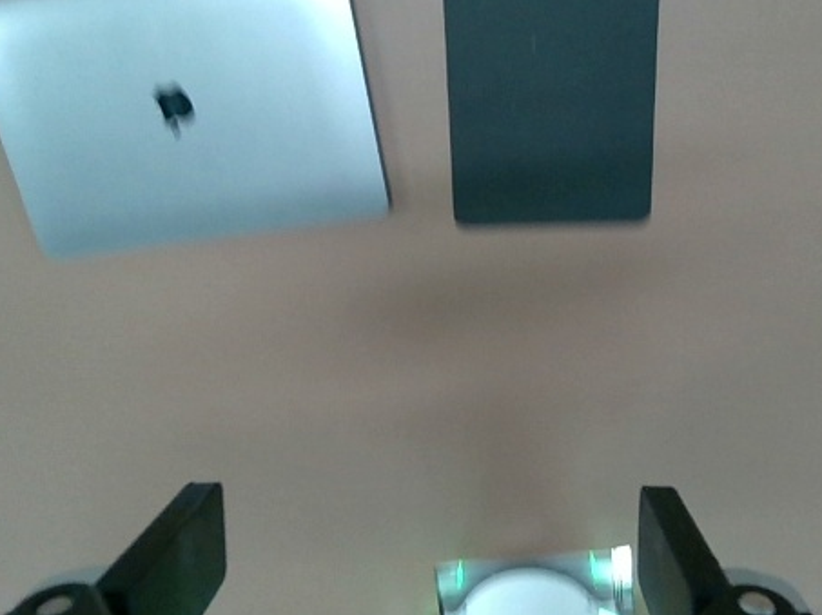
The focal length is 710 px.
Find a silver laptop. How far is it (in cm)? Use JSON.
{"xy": [175, 102], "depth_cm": 55.1}
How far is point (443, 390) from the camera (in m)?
0.64
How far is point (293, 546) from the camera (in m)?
0.70
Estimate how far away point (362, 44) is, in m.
0.54
